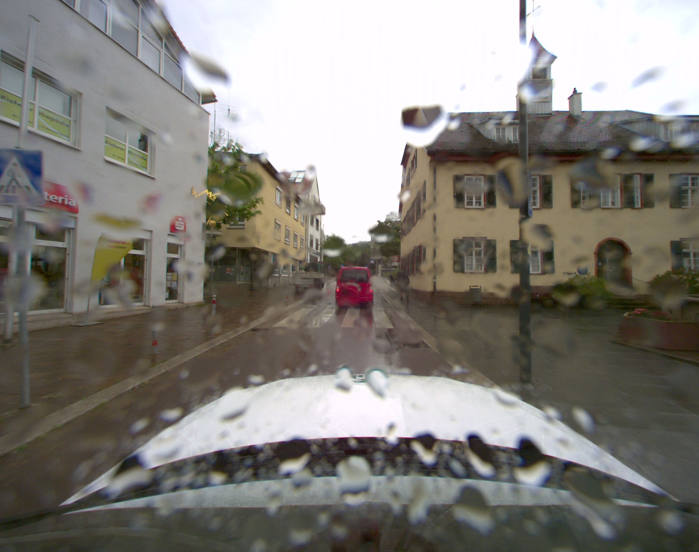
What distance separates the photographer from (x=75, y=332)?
7.90 metres

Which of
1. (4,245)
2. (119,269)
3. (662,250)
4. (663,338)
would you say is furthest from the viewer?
(662,250)

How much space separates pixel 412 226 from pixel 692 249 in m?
13.2

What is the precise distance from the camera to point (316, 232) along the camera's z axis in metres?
43.5

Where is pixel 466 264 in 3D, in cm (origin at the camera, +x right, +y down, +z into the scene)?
(556, -56, 1285)

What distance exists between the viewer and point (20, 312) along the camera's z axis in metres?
7.05

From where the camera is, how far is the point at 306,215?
37738 millimetres

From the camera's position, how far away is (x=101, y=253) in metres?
7.99

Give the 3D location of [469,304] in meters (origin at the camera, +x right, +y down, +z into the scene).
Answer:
(5.37, 1.26, 12.02)

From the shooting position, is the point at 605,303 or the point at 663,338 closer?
the point at 663,338

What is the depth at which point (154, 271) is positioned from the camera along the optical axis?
10.0m

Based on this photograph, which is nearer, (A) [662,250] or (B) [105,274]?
(B) [105,274]

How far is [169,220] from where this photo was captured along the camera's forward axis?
10.5 meters

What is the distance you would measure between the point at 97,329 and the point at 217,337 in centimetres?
442

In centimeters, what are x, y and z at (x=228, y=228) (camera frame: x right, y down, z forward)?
(-950, -369, 2199)

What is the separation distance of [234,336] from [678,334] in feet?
29.3

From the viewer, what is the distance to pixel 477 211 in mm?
12784

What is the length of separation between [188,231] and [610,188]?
1899 cm

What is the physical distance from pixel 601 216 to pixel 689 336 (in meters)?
10.2

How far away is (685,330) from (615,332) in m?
1.44

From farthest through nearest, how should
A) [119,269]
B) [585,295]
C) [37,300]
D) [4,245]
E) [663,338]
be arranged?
1. [585,295]
2. [119,269]
3. [37,300]
4. [4,245]
5. [663,338]

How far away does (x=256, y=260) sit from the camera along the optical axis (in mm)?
25027
